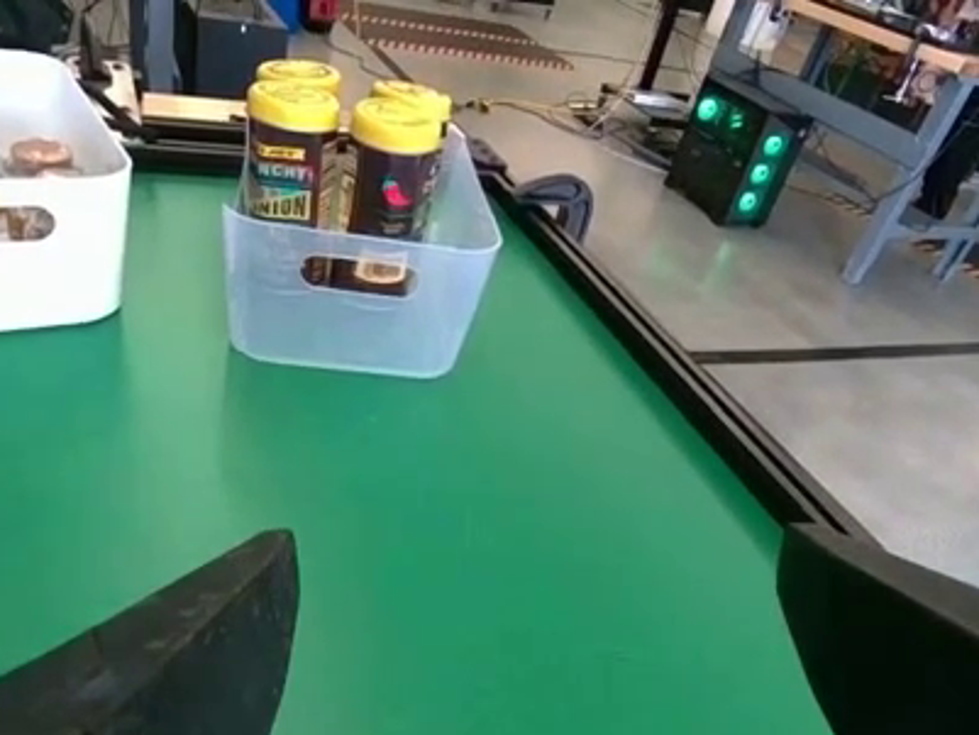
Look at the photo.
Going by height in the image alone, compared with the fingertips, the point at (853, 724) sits lower.
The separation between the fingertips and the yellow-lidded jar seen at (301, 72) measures 416 mm.
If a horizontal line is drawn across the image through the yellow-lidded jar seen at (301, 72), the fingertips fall below it.
